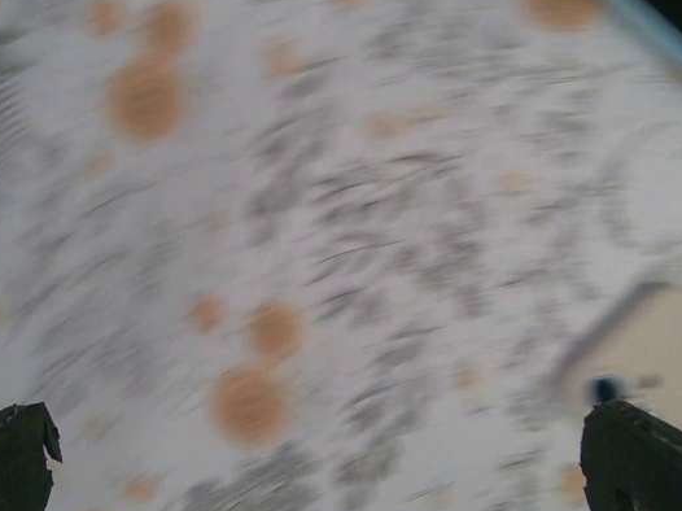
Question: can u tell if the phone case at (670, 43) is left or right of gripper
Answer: Right

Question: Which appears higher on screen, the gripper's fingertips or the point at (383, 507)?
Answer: The gripper's fingertips

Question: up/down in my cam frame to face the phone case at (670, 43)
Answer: Up

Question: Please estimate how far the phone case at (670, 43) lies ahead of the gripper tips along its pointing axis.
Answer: 19.2cm

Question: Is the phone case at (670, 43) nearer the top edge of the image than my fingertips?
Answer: Yes

